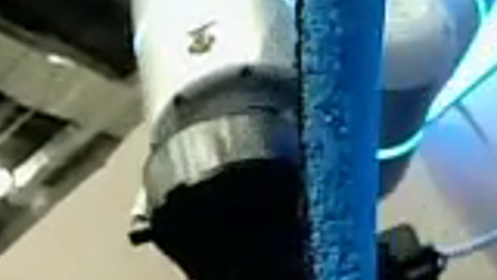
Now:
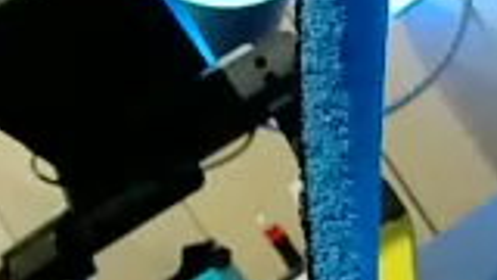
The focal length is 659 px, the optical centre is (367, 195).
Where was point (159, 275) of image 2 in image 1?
out of view
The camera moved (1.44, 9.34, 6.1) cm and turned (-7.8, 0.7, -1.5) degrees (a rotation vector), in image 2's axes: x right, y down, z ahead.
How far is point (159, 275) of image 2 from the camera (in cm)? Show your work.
Same point in image 1: out of view, so can't triangulate
Depth by eye ~ 242.3 cm
